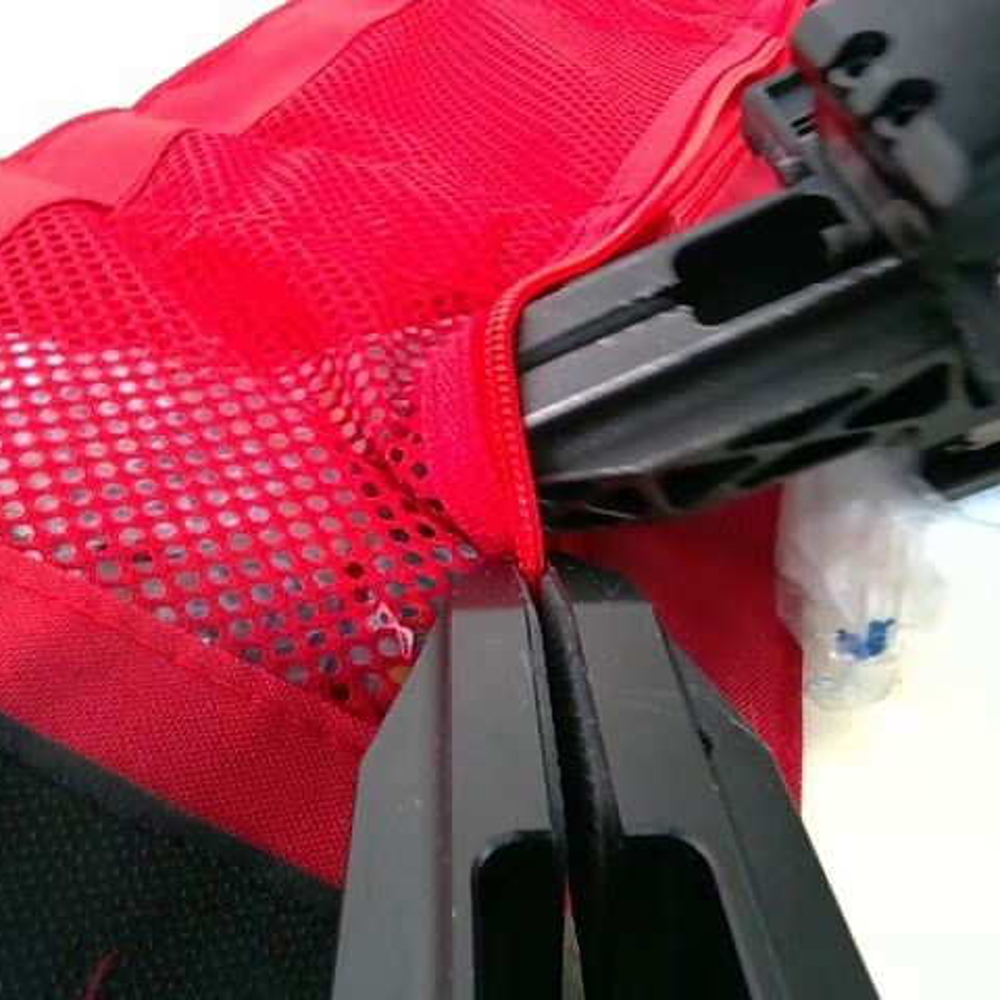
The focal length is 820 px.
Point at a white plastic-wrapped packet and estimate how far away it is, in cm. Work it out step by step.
Location: (861, 584)
Edge pixels: (780, 573), (940, 585)
Apparent size = √((940 − 780)² + (585 − 573)²) = 160 px
Physical size ≈ 2.5 cm
Distance = focal length × physical size / apparent size = 820 × 2.5 / 160 = 12.8 cm
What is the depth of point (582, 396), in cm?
9.3
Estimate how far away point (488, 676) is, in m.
0.07
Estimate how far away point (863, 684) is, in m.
0.12
